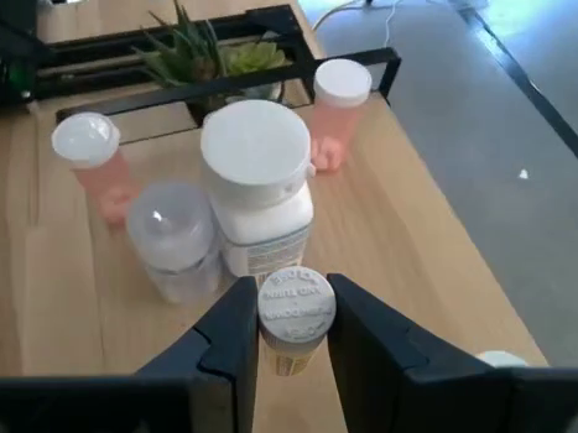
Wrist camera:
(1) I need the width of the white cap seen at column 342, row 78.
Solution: about 2.6 centimeters
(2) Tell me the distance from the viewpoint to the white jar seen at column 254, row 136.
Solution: about 13.9 centimeters
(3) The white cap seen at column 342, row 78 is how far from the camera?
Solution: about 18.5 centimeters
